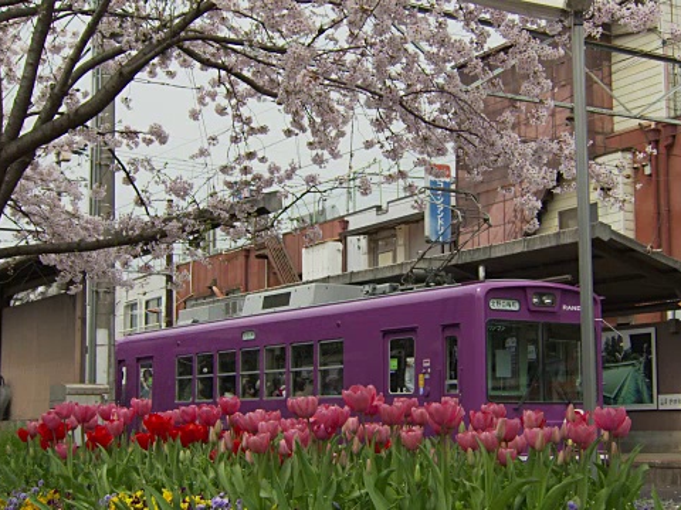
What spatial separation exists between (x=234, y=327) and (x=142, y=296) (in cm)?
3043

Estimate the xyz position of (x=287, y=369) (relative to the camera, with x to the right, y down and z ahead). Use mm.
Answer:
(-843, 1811, 18634)

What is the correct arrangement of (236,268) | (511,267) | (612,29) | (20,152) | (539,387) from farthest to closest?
(236,268) → (612,29) → (511,267) → (539,387) → (20,152)

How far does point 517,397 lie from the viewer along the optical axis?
15964 millimetres

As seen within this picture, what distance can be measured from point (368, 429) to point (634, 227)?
71.8ft

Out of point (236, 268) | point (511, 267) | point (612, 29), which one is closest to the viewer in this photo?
point (511, 267)

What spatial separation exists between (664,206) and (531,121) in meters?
11.5

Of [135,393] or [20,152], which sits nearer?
[20,152]

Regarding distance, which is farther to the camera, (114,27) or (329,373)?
(329,373)

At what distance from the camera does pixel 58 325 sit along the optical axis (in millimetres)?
30912

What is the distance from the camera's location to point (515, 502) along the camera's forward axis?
16.4 feet

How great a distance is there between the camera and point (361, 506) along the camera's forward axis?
5.30 metres

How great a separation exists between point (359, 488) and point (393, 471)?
0.70 ft

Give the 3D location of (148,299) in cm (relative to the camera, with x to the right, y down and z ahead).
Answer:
(-810, 188, 4967)

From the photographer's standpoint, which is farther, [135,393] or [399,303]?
[135,393]

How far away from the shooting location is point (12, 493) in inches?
273

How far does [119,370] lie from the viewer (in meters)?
24.6

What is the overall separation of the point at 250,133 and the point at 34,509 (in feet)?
32.8

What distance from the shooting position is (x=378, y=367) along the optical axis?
55.3ft

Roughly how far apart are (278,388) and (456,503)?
45.3 ft

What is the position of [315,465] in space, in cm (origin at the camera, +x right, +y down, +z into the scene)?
(-13, 106, 593)

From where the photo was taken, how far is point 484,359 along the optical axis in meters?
15.7

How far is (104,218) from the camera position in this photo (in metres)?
19.8
